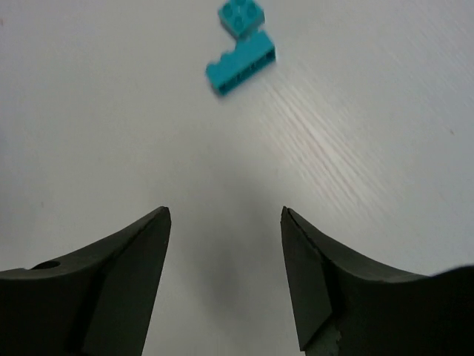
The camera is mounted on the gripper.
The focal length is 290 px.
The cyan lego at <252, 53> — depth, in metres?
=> 0.250 metres
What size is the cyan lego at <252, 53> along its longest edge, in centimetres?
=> 6.3 centimetres
